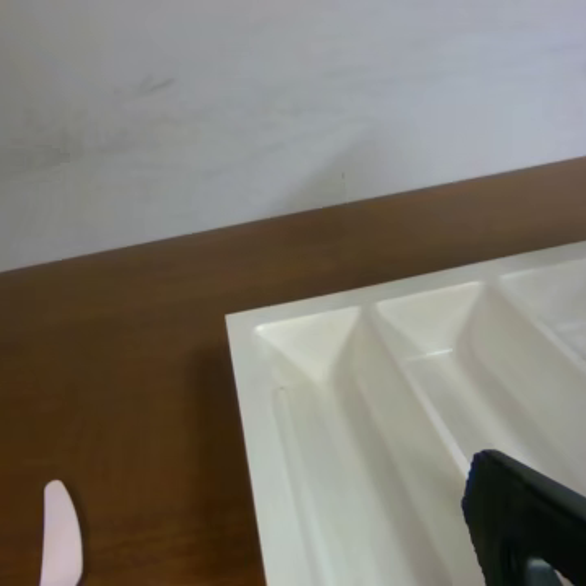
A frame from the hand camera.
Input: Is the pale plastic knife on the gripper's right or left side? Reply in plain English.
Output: To grasp the pale plastic knife, the jaws have to slide left.
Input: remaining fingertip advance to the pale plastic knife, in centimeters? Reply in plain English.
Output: Along the gripper's pointing direction, the pale plastic knife lies ahead of the fingertips by 12.2 cm.
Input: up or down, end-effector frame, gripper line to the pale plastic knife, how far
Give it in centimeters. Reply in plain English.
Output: In the gripper frame, the vertical correction needed to align with the pale plastic knife is 17.7 cm down.
